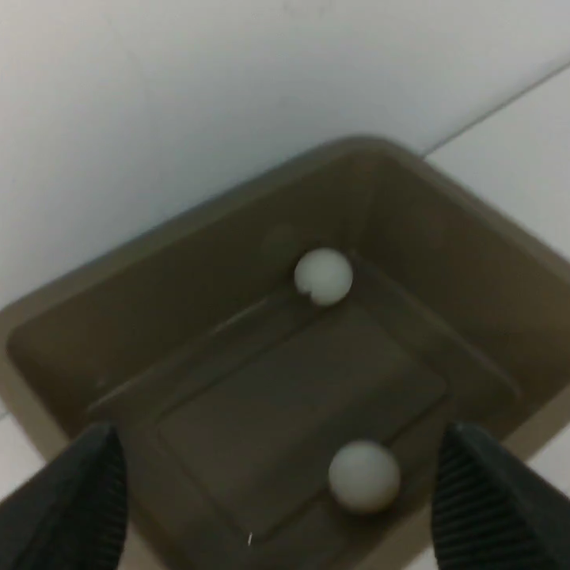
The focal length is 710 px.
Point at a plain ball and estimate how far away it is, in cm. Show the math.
Location: (363, 473)
Opposite edges: (328, 477), (400, 477)
Apparent size = 400 − 328 = 72 px
Real size ≈ 4.0 cm
Distance = focal length × real size / apparent size = 710 × 4.0 / 72 = 39.4 cm
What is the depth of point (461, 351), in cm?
48.2
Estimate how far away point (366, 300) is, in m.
0.503
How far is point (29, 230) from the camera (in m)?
0.358
